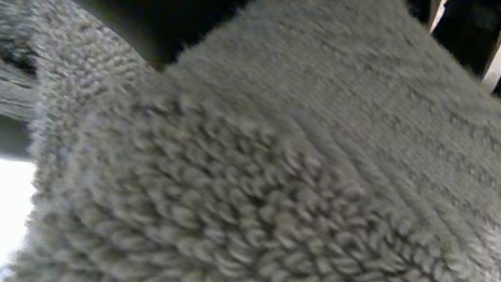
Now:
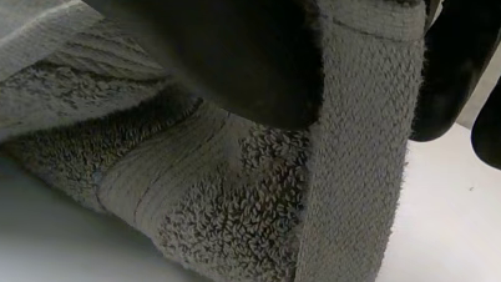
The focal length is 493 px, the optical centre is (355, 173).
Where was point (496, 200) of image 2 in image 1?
out of view
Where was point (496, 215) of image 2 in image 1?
out of view
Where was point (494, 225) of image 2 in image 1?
out of view
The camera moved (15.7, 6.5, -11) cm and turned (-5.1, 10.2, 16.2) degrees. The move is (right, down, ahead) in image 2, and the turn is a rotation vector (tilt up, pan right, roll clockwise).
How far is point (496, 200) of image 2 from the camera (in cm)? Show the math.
Match in image 1: out of view, so can't triangulate
Estimated depth ≈ 41.2 cm
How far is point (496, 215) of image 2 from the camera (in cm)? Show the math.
Match in image 1: out of view, so can't triangulate
Estimated depth ≈ 38.1 cm
